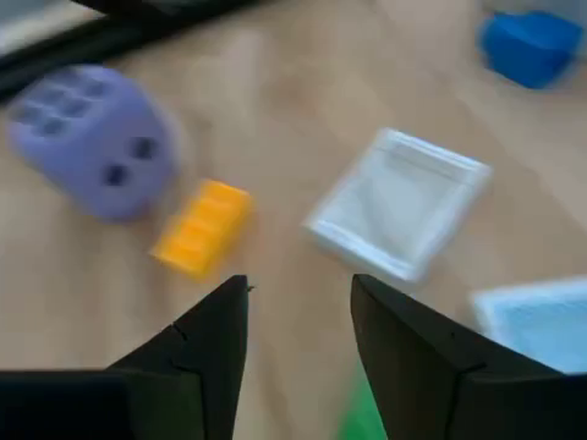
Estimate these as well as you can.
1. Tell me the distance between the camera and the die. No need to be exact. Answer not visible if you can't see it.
approximately 0.24 m
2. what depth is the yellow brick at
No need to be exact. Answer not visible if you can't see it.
approximately 0.25 m
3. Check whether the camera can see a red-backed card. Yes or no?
no
